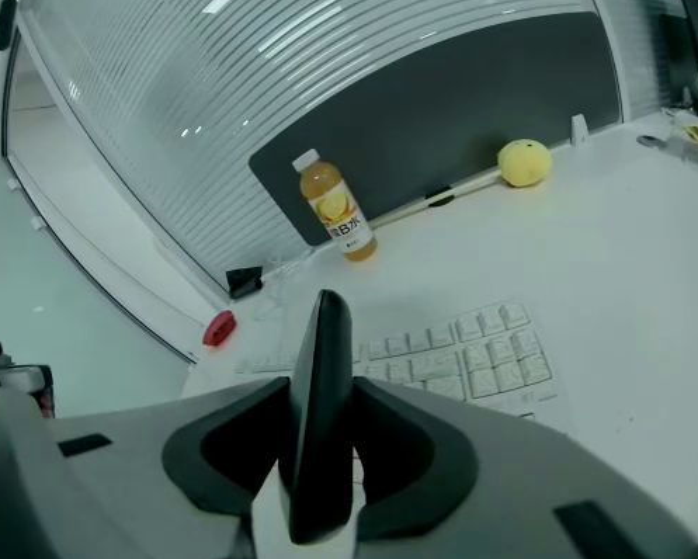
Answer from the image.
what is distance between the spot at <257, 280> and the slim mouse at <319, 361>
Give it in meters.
0.458 m
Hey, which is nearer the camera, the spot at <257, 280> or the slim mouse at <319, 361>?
The slim mouse at <319, 361>
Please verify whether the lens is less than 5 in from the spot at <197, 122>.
No
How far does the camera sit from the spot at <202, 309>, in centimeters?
153.5 cm
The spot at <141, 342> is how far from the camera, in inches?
33.6 in
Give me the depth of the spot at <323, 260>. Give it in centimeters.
43.5 cm
